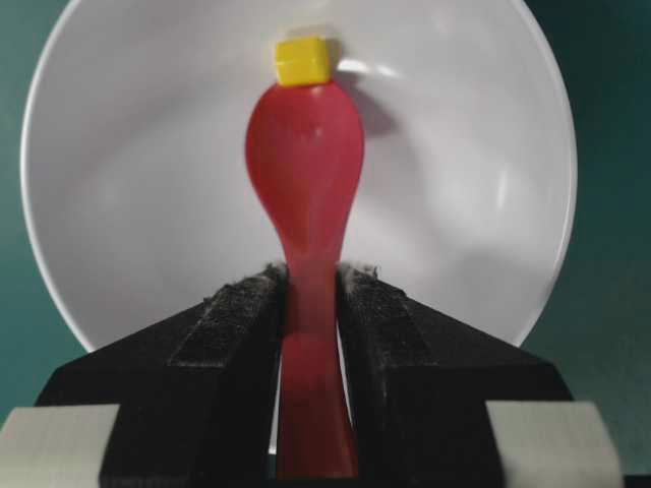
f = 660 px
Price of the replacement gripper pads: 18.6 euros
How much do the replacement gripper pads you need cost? 18.6 euros
whether the yellow hexagonal prism block seen at (302, 61) is farther from the viewer than pixel (57, 428)
(Y/N) Y
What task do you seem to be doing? Scooping a yellow block with a spoon
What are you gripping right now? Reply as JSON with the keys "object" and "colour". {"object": "spoon", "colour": "red"}
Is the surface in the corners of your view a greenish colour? Yes, the surface is a dark blue-green.
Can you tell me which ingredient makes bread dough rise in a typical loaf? Yeast
From the white bowl seen at (133, 203), how far is the yellow hexagonal prism block seen at (302, 61) (inches)? 2.8 inches
